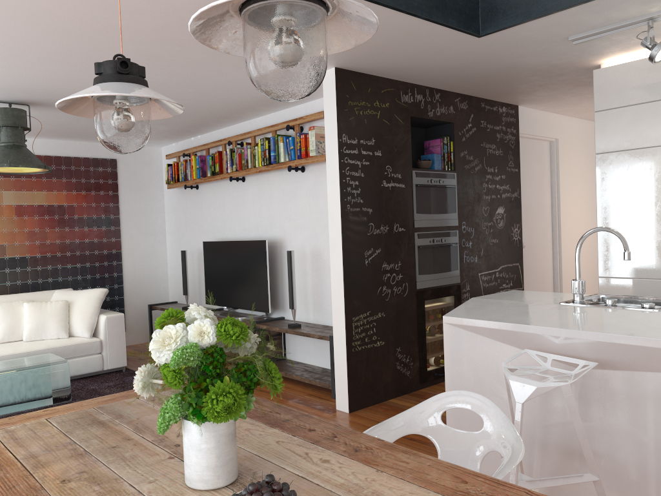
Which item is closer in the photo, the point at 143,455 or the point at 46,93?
the point at 143,455

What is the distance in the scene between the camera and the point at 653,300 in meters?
3.09

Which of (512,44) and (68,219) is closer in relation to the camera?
(512,44)

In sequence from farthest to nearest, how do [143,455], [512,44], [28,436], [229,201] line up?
[229,201]
[512,44]
[28,436]
[143,455]

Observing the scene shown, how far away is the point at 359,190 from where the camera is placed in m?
4.26

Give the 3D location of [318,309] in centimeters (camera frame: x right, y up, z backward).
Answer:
(-11, -56, -523)

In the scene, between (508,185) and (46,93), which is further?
(508,185)

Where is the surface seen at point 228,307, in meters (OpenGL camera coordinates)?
(-1.08, -0.62, -6.04)

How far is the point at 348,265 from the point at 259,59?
10.3ft

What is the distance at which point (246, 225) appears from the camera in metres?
6.05

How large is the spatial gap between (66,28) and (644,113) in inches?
147

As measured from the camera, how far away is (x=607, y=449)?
2485 millimetres

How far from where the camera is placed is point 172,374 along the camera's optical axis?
4.43 ft

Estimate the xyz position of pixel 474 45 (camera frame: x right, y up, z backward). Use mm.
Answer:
(937, 1320, -3734)

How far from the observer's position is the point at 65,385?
469cm

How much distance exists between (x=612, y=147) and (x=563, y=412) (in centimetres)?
234

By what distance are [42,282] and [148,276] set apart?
1.26 metres

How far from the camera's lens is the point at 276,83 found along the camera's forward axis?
1087mm

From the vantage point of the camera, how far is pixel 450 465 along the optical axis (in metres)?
1.46

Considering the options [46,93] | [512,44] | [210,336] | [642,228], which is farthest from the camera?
[46,93]

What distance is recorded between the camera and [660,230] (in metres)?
3.95

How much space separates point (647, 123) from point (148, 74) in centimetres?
352

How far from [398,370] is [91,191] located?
14.5 feet
